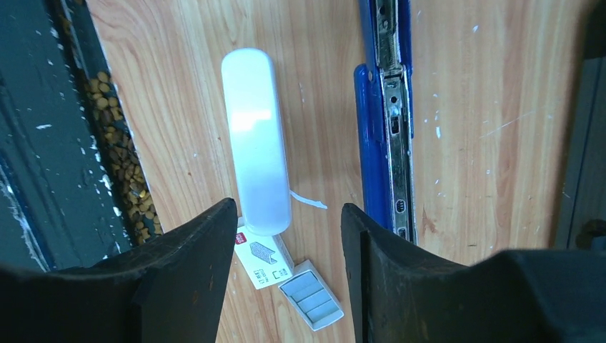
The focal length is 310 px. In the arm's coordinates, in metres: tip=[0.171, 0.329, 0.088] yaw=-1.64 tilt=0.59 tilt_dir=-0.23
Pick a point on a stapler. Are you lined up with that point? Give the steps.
Stapler: at (381, 76)
Where the gripper would land: (284, 186)
Error right in the picture: about 0.058 m
Error up in the picture: about 0.060 m
Picture right, in the arm's axes = (cos(yaw), sin(yaw)) = (cos(-1.64), sin(-1.64)) = (-0.069, -0.998)
Picture up, in the arm's axes = (-sin(yaw), cos(yaw)) = (0.998, -0.069)
Move = error right * picture right + error up * picture up = 0.058 * (-0.069, -0.998) + 0.060 * (0.998, -0.069) = (0.056, -0.062) m
New position = tip + move = (0.171, 0.329) + (0.056, -0.062) = (0.227, 0.267) m
Distance to move = sqrt(0.056^2 + (-0.062)^2) = 0.084 m
Lined up (within 0.02 m)? 0.084 >= 0.02, so no
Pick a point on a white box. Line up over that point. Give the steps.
White box: at (261, 251)
Where the gripper would land: (284, 186)
Error right in the picture: about -0.016 m
Error up in the picture: about -0.059 m
Picture right, in the arm's axes = (cos(yaw), sin(yaw)) = (cos(-1.64), sin(-1.64)) = (-0.069, -0.998)
Picture up, in the arm's axes = (-sin(yaw), cos(yaw)) = (0.998, -0.069)
Move = error right * picture right + error up * picture up = -0.016 * (-0.069, -0.998) + (-0.059) * (0.998, -0.069) = (-0.058, 0.020) m
New position = tip + move = (0.171, 0.329) + (-0.058, 0.020) = (0.113, 0.349) m
Distance to move = sqrt((-0.058)^2 + 0.020^2) = 0.061 m
Lined up already (within 0.02 m)? 0.061 >= 0.02, so no
